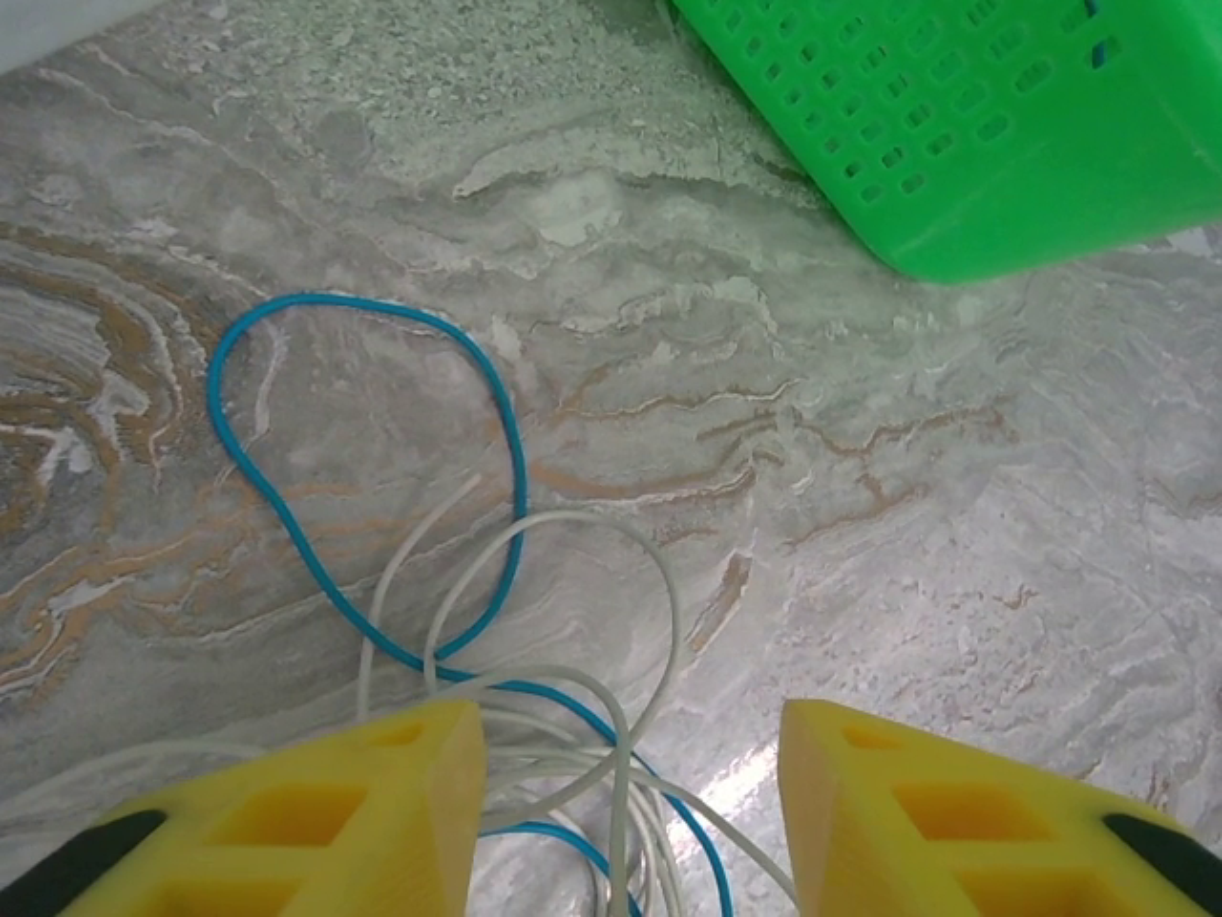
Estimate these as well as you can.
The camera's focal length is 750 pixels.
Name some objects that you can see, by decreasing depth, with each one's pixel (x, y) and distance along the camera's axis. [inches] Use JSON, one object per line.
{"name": "green plastic basket", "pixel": [957, 138], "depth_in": 5.8}
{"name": "white cable", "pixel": [491, 713], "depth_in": 5.4}
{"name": "white cable", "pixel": [138, 753], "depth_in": 4.5}

